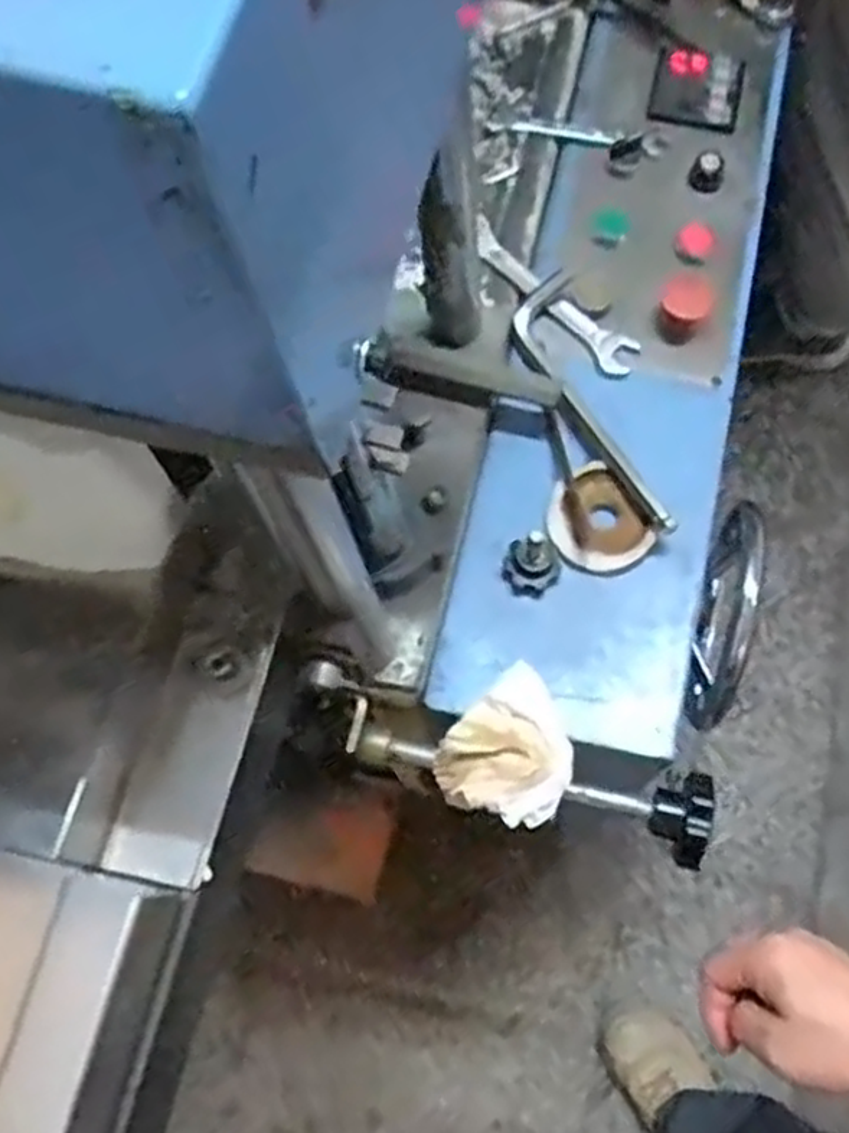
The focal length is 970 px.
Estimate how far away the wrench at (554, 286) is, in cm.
70.9
